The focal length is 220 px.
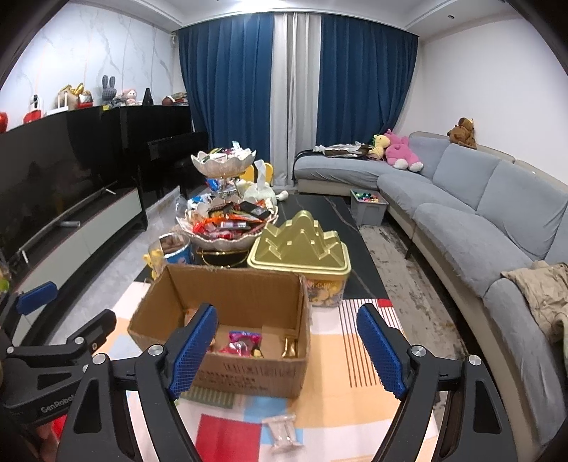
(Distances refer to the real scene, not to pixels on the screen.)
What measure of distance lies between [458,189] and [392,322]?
1563 mm

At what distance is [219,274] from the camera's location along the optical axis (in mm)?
337

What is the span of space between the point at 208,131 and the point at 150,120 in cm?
85.9

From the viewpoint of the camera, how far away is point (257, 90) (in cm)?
206.0

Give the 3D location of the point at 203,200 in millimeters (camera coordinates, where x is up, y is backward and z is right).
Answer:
(162, -760, -310)

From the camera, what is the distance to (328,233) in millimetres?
435

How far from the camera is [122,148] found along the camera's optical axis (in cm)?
128.1

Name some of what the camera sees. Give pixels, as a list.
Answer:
- clear wrapper [282,431]

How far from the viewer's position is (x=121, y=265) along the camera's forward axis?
119.0 cm

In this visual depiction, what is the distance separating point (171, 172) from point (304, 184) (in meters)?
1.258

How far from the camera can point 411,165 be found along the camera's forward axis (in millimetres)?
1830

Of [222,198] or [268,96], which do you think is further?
[268,96]

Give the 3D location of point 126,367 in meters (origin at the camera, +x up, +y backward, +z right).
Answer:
(-0.051, -0.061, -0.066)

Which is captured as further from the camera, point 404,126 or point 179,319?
point 404,126

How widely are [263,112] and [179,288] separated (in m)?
2.445

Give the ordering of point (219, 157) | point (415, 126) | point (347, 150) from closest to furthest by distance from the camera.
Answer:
point (219, 157)
point (347, 150)
point (415, 126)

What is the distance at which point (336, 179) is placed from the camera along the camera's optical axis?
5.922 ft

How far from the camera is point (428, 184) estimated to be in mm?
1502
